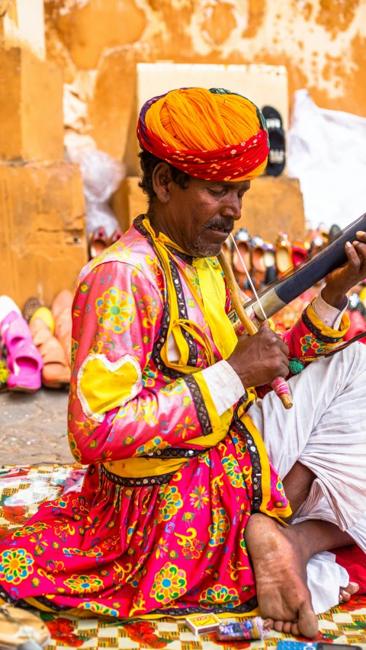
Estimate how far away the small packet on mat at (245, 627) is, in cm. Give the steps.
Edges: (217, 635), (267, 630)
Actual size across the line of sight ≈ 13.0 cm
Size in pixels = √((267 − 217)² + (635 − 630)²) = 50 px
Focal length ≈ 760 px
Distance = focal length × actual size ÷ size in pixels = 760 × 13.0 ÷ 50 = 197.6 cm
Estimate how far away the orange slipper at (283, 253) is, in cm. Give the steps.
Edges: (281, 231), (283, 274)
Actual size across the line of sight ≈ 33.0 cm
Size in pixels = √((283 − 281)² + (274 − 231)²) = 43 px
Distance = focal length × actual size ÷ size in pixels = 760 × 33.0 ÷ 43 = 583.3 cm
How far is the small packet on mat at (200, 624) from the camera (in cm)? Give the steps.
Edges: (187, 626), (219, 620)
Actual size across the line of sight ≈ 8.8 cm
Size in pixels = √((219 − 187)² + (626 − 620)²) = 33 px
Distance = focal length × actual size ÷ size in pixels = 760 × 8.8 ÷ 33 = 202.7 cm
